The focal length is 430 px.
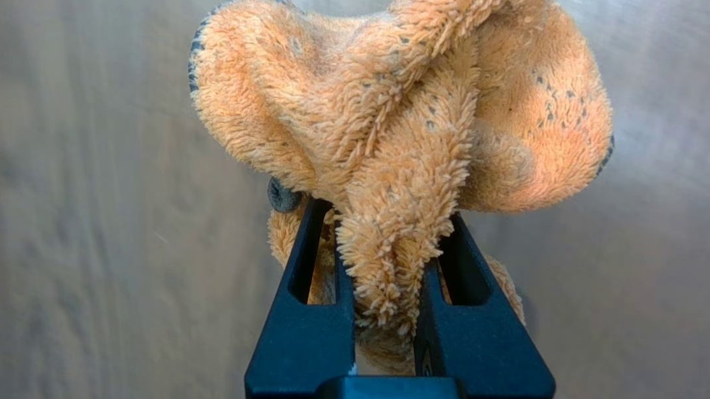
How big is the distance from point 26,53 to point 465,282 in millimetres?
308

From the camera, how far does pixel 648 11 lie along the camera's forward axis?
6.78 inches

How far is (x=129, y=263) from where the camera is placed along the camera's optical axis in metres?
0.29

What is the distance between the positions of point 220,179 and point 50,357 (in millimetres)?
241

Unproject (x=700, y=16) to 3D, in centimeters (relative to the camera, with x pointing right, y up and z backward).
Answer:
(13.7, 7.3, -16.9)

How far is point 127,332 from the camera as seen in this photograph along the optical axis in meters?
0.31

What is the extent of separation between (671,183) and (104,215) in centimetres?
32.3

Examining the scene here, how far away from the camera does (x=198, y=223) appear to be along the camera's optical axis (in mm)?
263

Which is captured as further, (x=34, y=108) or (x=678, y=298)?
(x=34, y=108)

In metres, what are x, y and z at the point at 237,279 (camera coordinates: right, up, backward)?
(-0.075, -0.051, -0.268)

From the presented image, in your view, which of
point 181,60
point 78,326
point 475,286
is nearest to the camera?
point 475,286

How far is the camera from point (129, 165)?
26.4 centimetres

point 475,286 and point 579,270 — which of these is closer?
point 475,286

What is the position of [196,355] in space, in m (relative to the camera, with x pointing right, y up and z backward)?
(-0.112, -0.109, -0.296)

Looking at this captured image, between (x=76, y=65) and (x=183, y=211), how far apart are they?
0.366 feet

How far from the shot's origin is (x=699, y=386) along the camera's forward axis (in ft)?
0.68

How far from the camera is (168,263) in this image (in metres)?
0.28

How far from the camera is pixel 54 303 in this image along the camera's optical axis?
12.60 inches

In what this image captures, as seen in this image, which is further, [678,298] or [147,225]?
[147,225]

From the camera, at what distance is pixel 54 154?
0.28 m

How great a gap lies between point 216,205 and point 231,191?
0.01 metres

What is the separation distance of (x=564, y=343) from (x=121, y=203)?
10.90 inches

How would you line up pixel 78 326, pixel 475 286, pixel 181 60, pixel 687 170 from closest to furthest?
pixel 475 286
pixel 687 170
pixel 181 60
pixel 78 326
